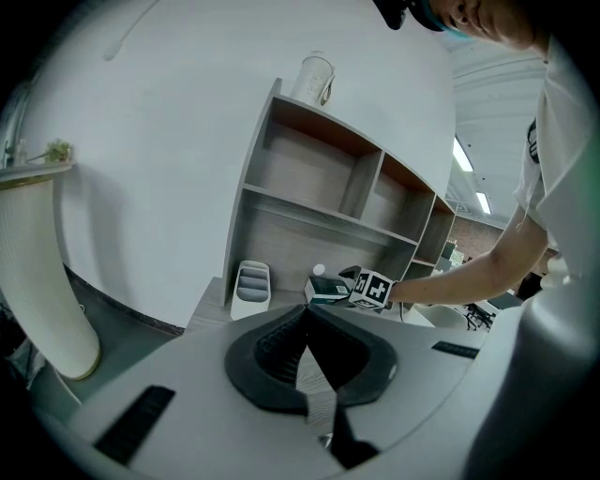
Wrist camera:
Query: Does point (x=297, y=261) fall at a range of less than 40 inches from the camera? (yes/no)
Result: Yes.
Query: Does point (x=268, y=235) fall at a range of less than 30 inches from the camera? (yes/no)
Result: Yes.
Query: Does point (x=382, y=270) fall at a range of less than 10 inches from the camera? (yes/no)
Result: No.
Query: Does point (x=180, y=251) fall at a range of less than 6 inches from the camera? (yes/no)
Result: No.
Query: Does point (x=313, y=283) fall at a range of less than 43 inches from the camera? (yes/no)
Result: Yes.
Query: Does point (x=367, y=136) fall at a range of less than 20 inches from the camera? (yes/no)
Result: Yes.
